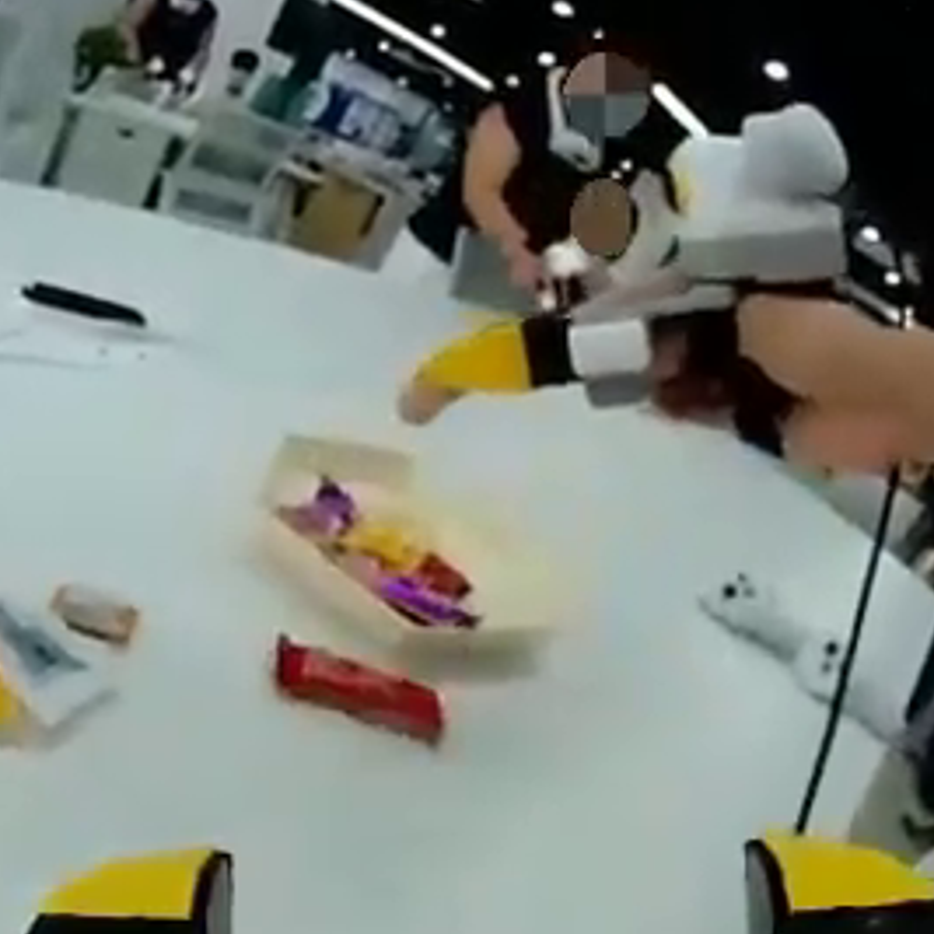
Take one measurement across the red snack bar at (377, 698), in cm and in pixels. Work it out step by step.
Physical size ≈ 8.7 cm
Edge pixels: (273, 663), (445, 721)
Size in the image = √((445 - 273)² + (721 - 663)²) = 182 px
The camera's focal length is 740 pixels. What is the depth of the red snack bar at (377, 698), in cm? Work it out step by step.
Distance = focal length · physical size / size in the image = 740 · 8.7 / 182 = 35.4 cm
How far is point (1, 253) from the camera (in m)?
0.600
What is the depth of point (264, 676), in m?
0.329
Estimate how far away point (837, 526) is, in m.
1.572
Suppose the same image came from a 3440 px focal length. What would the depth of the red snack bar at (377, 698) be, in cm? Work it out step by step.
Distance = focal length · physical size / size in the image = 3440 · 8.7 / 182 = 164.4 cm
